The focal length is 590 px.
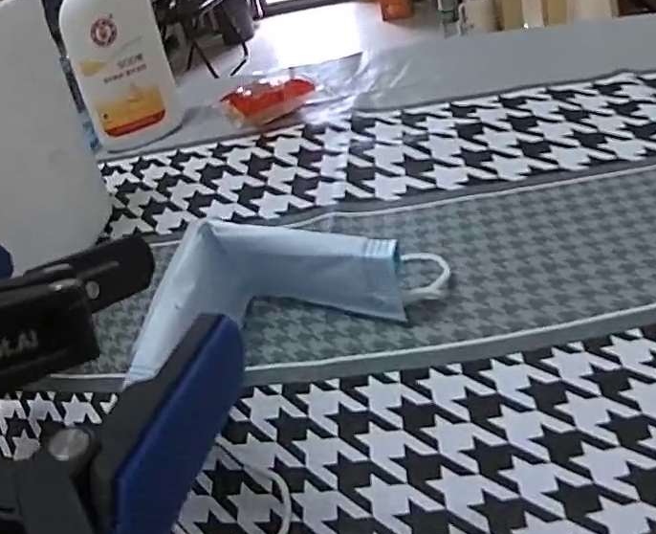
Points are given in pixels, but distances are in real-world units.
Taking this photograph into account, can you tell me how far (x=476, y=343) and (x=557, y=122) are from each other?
19.2 centimetres

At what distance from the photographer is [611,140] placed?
320 mm

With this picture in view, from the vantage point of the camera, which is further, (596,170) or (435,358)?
(596,170)

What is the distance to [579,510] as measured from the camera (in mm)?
165

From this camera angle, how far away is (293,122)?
0.438m

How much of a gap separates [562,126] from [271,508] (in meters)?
0.285

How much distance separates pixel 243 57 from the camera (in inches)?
121.06

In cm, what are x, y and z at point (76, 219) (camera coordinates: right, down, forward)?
(-16.0, -2.3, 34.6)

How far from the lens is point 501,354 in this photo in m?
0.225

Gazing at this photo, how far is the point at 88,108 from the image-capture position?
463 mm

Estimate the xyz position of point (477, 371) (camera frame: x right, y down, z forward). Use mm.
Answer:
(57, 42, 222)

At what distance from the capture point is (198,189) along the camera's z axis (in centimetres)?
39.5

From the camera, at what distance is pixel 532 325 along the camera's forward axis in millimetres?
232

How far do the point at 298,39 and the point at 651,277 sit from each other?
125.10 inches

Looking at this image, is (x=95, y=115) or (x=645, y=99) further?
(x=95, y=115)

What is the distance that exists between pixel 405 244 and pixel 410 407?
10.2 centimetres

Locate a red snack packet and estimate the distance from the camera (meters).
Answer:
[267,103], 0.431 meters

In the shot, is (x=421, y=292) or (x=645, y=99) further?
(x=645, y=99)

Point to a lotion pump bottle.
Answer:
(119, 60)
